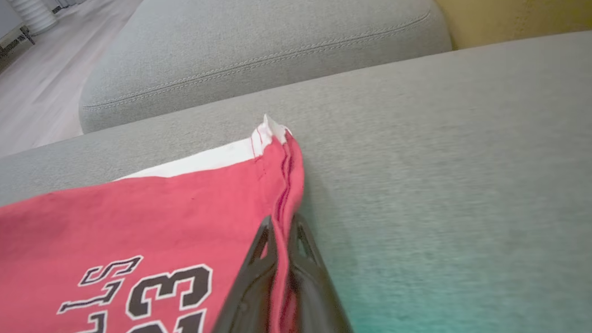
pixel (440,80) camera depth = 19.4 centimetres.
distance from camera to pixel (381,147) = 15.3 centimetres.
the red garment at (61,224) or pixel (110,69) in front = The red garment at (61,224).
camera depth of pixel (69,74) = 150.9 centimetres.
